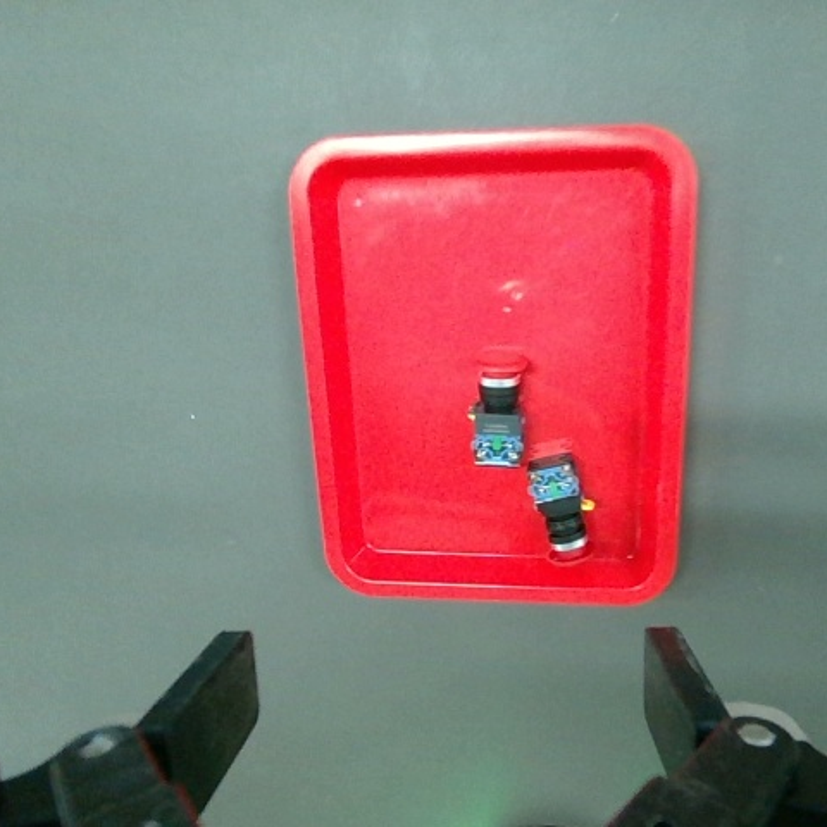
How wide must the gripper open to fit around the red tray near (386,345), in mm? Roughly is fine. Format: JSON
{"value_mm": 270}
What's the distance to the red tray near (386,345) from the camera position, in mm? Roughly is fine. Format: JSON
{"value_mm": 493}
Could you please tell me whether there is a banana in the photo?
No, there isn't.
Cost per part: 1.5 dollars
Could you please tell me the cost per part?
The cost per part is 1.5 dollars.
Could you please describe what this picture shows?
A red tray holding two push-button switch parts sits on a grey surface, with the dark fingers of a gripper visible at the bottom.
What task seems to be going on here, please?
Picking or placing small parts with a gripper.
